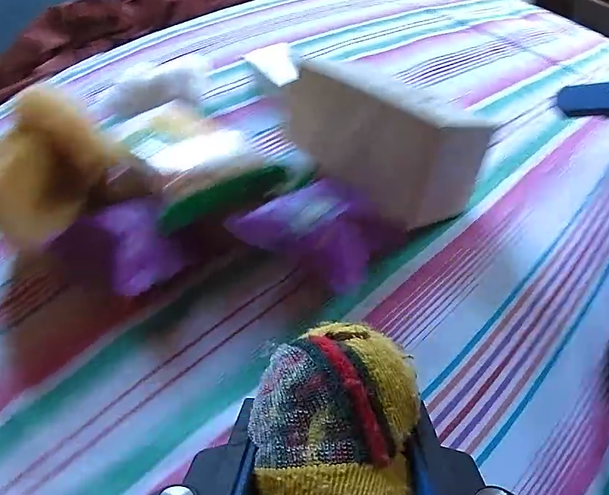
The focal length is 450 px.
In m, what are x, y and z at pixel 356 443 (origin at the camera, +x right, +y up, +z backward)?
(0.010, -0.040, -0.086)

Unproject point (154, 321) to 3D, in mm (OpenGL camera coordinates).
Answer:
(-65, -30, -184)

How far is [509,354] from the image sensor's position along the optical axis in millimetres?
166

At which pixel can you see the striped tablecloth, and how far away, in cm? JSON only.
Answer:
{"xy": [518, 308], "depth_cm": 18.2}

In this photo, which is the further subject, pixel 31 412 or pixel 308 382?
pixel 31 412

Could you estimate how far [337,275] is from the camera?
0.17 meters

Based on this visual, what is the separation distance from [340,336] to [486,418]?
0.09 metres

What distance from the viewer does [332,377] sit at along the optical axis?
94mm

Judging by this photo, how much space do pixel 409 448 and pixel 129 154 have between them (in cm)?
17.8

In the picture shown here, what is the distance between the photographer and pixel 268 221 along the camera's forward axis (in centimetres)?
17.8

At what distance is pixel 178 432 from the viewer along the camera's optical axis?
0.488 ft

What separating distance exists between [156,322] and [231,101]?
19.5 cm

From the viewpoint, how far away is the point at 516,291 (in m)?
0.19

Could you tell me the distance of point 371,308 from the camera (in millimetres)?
186

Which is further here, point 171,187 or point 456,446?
point 171,187

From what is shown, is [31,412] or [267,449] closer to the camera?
[267,449]

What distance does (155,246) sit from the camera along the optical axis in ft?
0.57

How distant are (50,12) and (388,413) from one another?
66.5cm

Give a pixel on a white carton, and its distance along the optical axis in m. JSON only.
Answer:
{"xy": [386, 146], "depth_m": 0.193}
